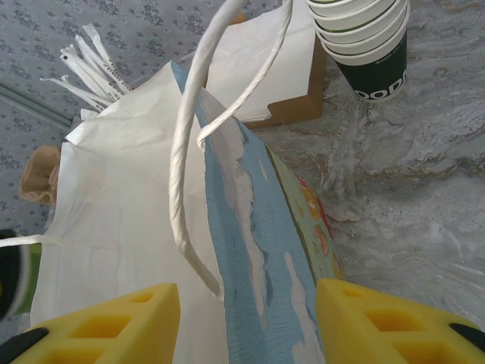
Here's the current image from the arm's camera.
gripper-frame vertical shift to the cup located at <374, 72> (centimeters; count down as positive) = -4.4
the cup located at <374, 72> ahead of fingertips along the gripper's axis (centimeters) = 27.3
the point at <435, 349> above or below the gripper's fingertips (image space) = below
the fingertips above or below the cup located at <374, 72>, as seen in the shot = below
